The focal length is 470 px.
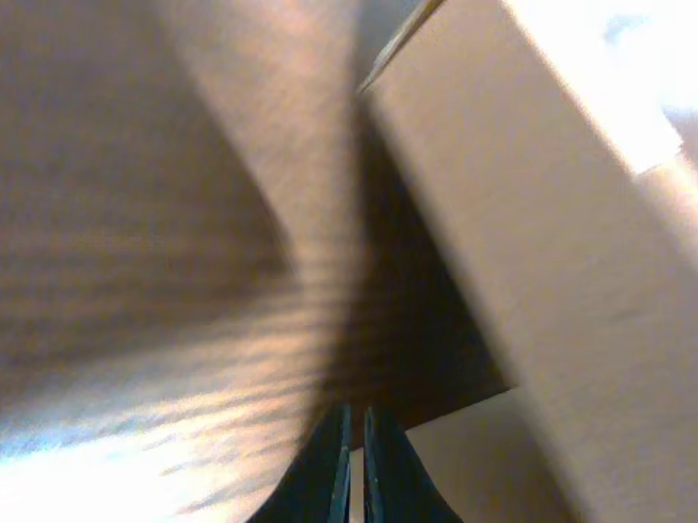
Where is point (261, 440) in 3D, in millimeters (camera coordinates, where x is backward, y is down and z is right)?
(-124, 47, -23)

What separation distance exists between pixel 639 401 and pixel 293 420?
0.084 metres

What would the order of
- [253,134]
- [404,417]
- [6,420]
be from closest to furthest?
[6,420], [253,134], [404,417]

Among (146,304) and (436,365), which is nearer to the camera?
(146,304)

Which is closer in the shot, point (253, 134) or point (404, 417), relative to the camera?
point (253, 134)

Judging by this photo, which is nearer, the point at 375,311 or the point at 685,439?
the point at 685,439

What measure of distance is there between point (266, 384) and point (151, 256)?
0.046 m

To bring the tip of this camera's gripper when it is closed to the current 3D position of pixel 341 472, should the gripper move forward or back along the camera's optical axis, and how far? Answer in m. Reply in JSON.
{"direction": "back", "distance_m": 0.026}

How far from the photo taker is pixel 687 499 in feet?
0.290

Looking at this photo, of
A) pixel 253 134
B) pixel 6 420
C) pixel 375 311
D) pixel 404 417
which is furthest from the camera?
pixel 404 417

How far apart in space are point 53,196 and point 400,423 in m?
0.133

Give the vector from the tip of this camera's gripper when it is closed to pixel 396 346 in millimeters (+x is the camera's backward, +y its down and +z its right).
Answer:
(-66, -5, 16)

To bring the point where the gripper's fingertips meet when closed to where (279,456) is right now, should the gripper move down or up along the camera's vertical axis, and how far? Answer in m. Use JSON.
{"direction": "down", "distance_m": 0.020}

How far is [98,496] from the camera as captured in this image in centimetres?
9.6

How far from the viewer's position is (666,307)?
0.085 m

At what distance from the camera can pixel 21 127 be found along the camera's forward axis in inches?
3.01

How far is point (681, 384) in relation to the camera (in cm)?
8.6

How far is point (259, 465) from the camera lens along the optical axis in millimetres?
125

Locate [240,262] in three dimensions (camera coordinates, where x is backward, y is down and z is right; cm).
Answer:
(-11.1, 0.0, -2.5)

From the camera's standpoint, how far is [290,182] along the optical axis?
0.386 ft

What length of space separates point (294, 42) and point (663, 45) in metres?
0.345

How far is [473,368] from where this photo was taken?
8.01 inches

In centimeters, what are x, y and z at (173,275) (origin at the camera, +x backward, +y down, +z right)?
(-10.0, 0.3, -3.7)

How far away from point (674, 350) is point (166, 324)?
100 millimetres

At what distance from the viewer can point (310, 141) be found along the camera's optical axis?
0.393 ft

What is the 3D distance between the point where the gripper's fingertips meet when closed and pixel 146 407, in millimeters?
43

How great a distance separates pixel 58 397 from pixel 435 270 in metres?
0.121
